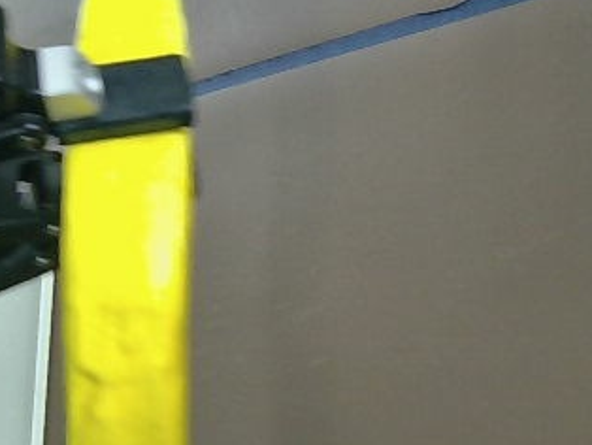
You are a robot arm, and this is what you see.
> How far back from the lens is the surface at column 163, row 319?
The depth is 24.0 cm.
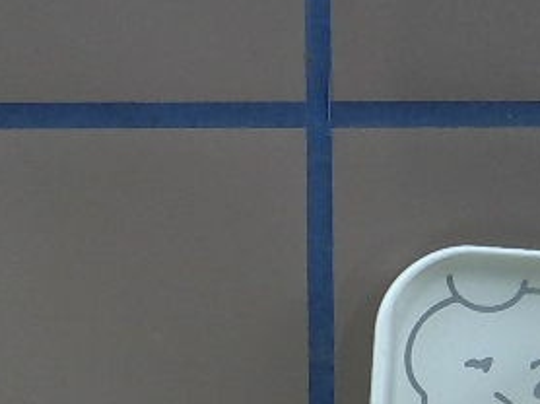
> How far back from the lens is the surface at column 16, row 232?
The depth is 33.2 cm.
